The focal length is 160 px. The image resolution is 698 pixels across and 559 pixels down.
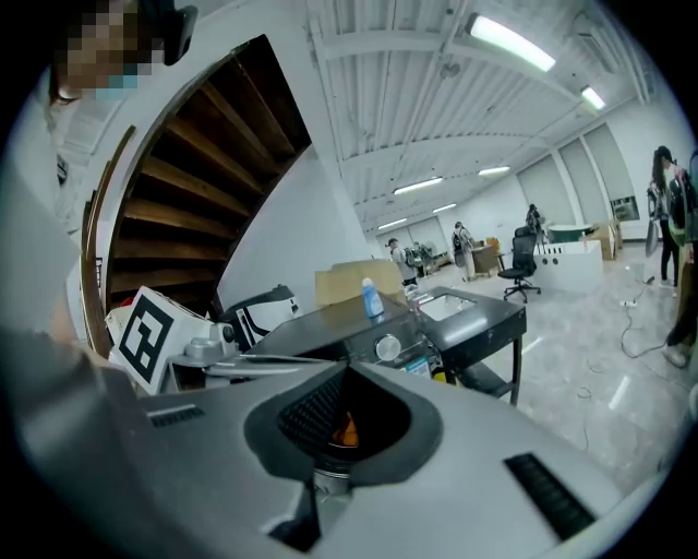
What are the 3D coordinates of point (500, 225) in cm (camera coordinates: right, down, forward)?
(453.9, -170.0, 387.9)

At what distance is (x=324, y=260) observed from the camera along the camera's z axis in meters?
1.55

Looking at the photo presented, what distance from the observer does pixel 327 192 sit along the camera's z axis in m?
1.55

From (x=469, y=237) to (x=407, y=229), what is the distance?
1830 millimetres

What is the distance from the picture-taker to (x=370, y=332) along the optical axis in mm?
389

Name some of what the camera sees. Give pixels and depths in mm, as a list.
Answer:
- washing machine [371,333]: 389 mm

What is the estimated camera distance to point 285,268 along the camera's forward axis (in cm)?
153.8

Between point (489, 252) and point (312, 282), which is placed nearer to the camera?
point (312, 282)

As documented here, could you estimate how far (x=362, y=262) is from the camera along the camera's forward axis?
1.09m

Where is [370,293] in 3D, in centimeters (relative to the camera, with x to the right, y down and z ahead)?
(5.2, 3.5, 46.4)

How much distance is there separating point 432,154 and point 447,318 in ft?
10.49

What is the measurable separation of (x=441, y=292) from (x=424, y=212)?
4.10 meters

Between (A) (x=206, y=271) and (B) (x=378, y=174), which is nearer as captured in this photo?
(A) (x=206, y=271)

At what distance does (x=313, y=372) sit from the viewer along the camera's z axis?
0.09 m

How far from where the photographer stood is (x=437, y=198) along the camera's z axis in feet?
14.72

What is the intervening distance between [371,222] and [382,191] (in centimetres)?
101.9

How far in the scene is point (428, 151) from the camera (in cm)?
210.6
